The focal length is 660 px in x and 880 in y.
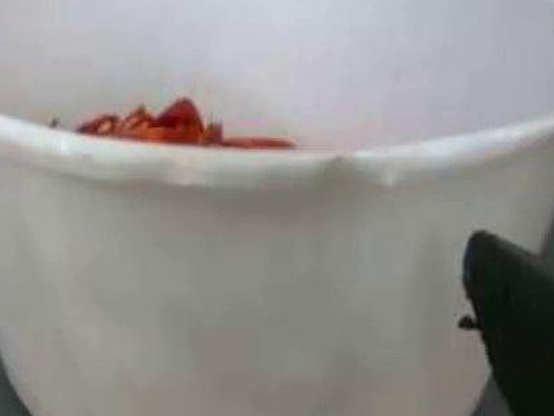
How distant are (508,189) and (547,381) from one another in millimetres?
59

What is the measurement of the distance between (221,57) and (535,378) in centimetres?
24.4

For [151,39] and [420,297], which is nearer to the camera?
[420,297]

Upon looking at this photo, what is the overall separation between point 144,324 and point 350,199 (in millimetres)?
55

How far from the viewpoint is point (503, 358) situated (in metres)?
0.120

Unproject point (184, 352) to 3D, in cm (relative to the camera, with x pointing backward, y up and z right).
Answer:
(-16.2, -2.7, -2.3)

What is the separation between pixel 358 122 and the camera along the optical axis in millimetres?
323

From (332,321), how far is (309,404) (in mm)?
23

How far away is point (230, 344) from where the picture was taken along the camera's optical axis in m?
0.160

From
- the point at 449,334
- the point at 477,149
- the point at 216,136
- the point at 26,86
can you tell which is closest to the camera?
the point at 477,149

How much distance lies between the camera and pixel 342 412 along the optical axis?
179 mm

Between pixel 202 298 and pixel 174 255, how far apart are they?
1.2 cm

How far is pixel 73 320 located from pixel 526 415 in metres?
0.106

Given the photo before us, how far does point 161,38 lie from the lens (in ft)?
1.054

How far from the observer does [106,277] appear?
153mm

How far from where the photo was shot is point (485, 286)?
0.125 metres

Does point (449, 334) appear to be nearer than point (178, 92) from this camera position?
Yes

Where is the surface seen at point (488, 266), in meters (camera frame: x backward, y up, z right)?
(-0.125, -0.008, 0.037)

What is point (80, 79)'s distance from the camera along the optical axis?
0.296m

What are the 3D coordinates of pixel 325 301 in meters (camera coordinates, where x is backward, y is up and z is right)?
(-0.157, -0.017, 0.011)

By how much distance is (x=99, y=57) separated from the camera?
30.3 cm

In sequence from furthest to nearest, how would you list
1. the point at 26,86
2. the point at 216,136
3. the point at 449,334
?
the point at 216,136
the point at 26,86
the point at 449,334
